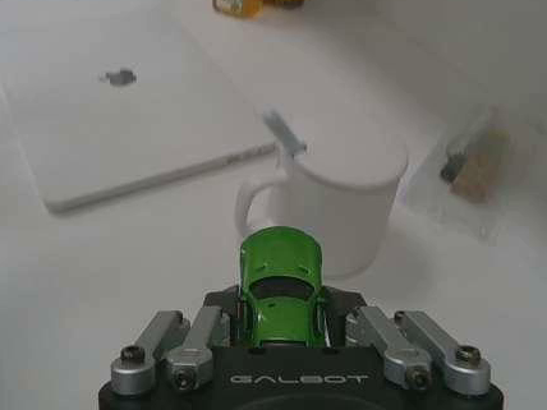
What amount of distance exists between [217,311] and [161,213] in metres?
0.24

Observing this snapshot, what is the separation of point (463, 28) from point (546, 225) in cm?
28.6

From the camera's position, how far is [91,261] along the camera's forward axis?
1.201 ft

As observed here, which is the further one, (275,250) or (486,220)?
(486,220)

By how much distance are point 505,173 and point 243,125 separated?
25.9 cm

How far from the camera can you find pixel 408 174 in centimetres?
48.3

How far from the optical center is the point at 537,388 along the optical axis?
34.0 cm

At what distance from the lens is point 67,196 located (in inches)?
15.57

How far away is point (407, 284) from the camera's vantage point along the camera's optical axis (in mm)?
390

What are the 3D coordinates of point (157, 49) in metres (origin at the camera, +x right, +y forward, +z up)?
(-0.134, 0.570, 0.181)

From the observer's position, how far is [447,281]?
1.298 ft

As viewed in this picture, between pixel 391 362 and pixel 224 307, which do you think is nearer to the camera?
pixel 391 362

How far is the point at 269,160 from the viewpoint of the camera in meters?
0.47

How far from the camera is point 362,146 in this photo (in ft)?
1.13

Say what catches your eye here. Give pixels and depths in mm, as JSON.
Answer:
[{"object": "silver laptop", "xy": [129, 114], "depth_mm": 476}, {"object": "green toy car", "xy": [279, 288], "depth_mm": 203}]

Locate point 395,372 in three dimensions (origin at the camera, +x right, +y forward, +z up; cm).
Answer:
(3.1, 12.9, -4.2)

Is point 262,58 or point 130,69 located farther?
point 262,58

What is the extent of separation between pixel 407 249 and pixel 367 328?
262 millimetres
